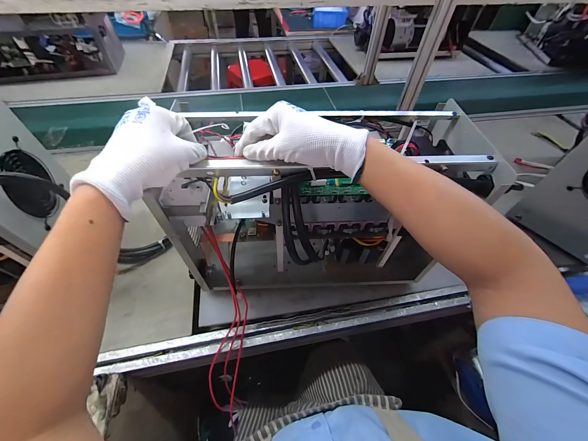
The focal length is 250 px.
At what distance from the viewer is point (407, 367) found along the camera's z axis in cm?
120.6

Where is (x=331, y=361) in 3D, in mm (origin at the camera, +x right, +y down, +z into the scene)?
(93, 349, 624)

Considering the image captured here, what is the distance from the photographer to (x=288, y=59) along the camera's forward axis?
1.73m

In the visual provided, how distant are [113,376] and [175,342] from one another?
105mm

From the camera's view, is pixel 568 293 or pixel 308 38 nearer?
pixel 568 293

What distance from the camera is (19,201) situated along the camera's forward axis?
38.0 centimetres

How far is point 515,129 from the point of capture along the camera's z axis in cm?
97.7

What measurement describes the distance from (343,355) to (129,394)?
452 millimetres

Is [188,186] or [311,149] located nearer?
[311,149]

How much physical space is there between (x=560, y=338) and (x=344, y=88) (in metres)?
1.20

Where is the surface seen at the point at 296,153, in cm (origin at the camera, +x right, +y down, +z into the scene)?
(0.2, -7.4, 27.8)

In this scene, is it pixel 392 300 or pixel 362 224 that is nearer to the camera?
pixel 362 224

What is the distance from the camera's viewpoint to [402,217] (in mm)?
264

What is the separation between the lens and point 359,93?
1.16 metres

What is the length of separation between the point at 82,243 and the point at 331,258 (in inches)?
17.08

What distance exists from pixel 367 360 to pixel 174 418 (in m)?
0.96

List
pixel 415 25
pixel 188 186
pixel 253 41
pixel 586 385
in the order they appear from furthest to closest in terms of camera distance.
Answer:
pixel 253 41
pixel 415 25
pixel 188 186
pixel 586 385

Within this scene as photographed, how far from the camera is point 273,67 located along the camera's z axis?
1283 mm

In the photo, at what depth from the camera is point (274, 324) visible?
1.652 feet

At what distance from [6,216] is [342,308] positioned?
563mm

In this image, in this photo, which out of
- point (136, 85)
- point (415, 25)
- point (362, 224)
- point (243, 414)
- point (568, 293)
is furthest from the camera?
point (415, 25)

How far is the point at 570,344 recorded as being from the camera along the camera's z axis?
0.19m

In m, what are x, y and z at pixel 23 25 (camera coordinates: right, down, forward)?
(-1.084, -0.782, 1.011)
